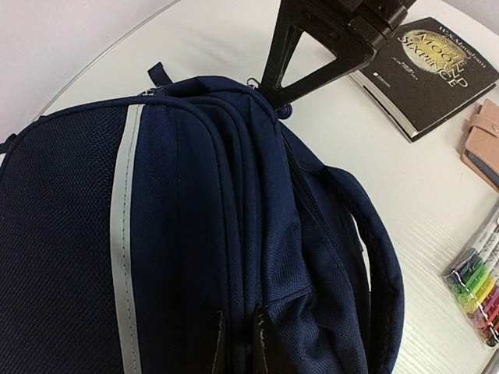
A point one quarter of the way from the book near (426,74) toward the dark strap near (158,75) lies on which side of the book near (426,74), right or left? Left.
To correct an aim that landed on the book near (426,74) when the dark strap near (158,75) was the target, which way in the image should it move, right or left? Left.
